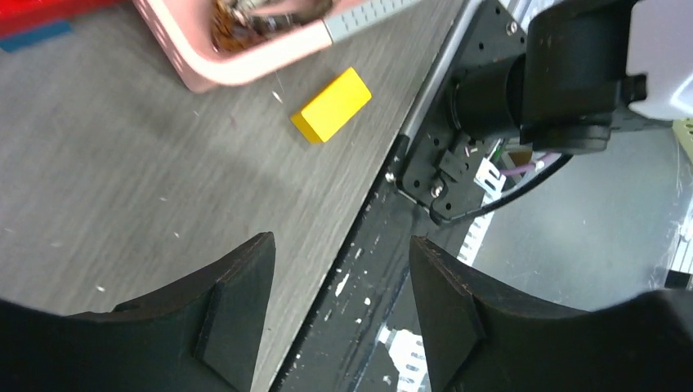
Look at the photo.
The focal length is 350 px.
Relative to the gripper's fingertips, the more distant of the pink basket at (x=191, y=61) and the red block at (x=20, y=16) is the red block.
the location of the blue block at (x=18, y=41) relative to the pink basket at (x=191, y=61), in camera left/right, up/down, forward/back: 4 inches left, 1 inch up and 1 inch forward
